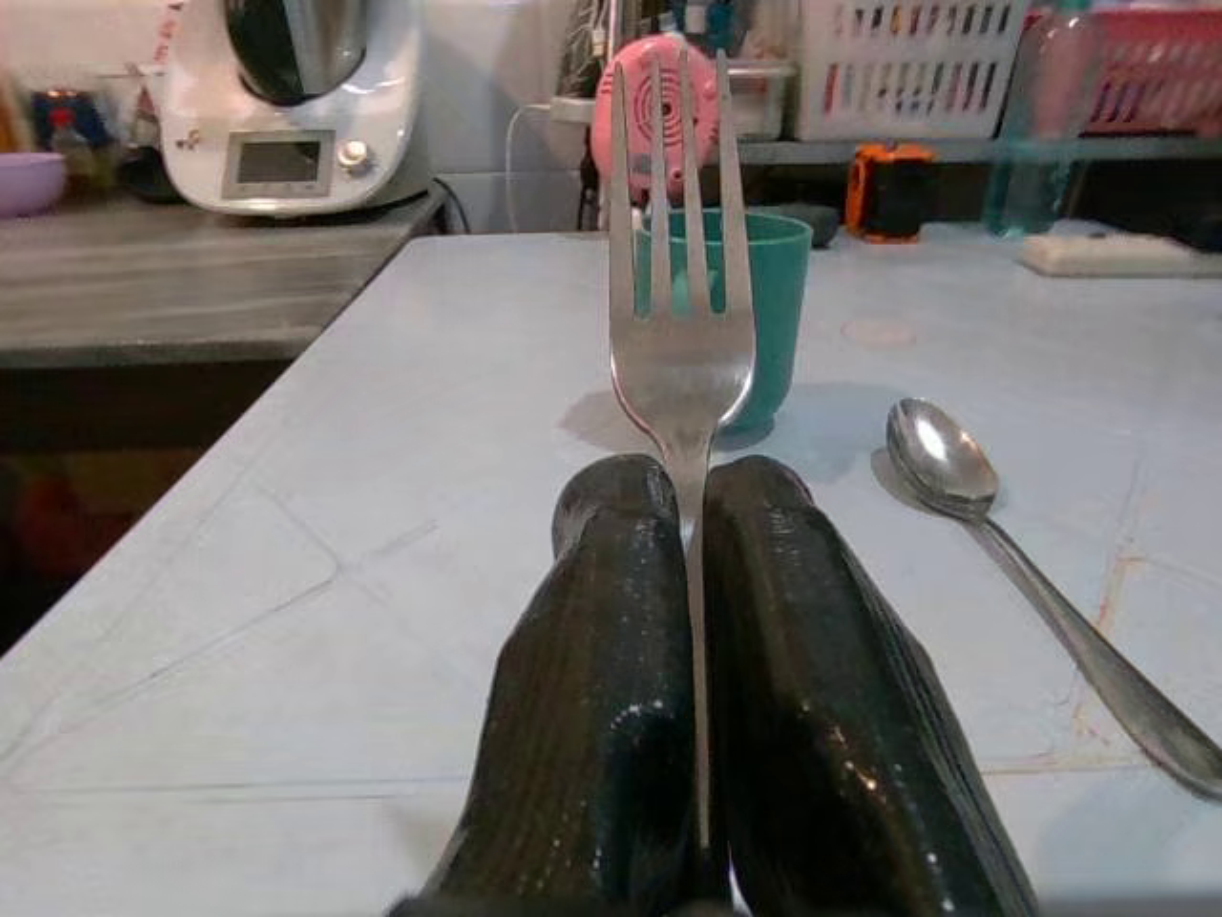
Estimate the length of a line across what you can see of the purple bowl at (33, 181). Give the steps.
Actual span: about 7.0 cm
Opposite edges: (33, 153), (33, 213)
Span in the image = 213 - 153 = 60 px
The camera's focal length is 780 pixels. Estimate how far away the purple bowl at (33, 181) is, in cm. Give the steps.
Distance = focal length * actual span / span in the image = 780 * 7.0 / 60 = 91.0 cm
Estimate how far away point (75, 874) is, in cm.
16.9
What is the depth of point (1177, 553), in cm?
27.8
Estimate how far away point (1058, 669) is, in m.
0.225
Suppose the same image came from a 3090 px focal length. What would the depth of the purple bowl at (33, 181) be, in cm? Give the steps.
Distance = focal length * actual span / span in the image = 3090 * 7.0 / 60 = 360.5 cm
